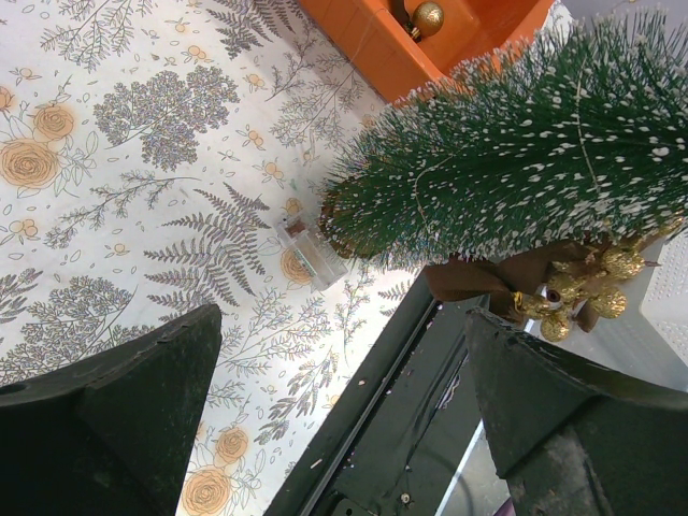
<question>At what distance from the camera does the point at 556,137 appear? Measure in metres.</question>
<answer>0.164 m</answer>
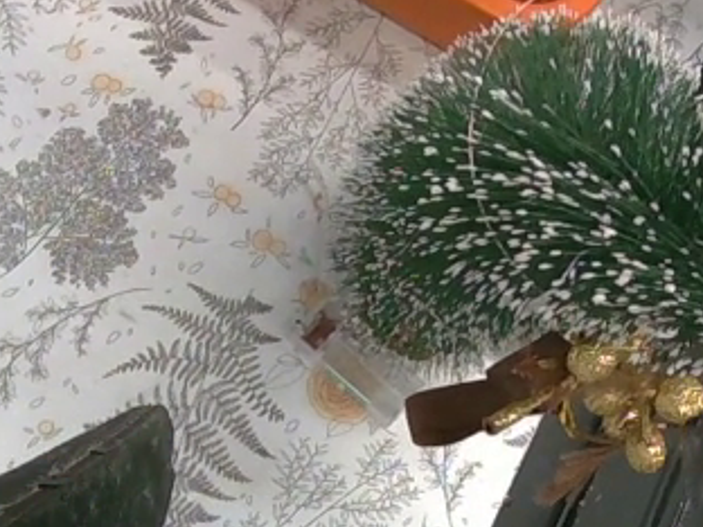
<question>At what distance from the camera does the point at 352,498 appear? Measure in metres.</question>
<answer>0.487 m</answer>
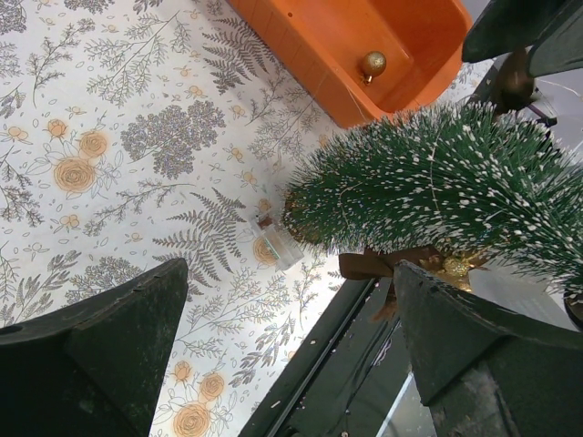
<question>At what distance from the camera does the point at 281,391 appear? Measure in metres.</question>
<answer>0.445 m</answer>
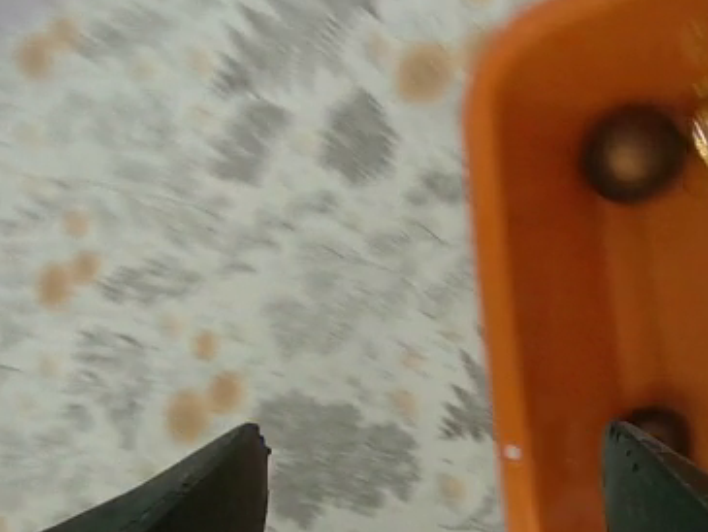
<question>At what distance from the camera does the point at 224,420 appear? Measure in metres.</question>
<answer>0.531 m</answer>
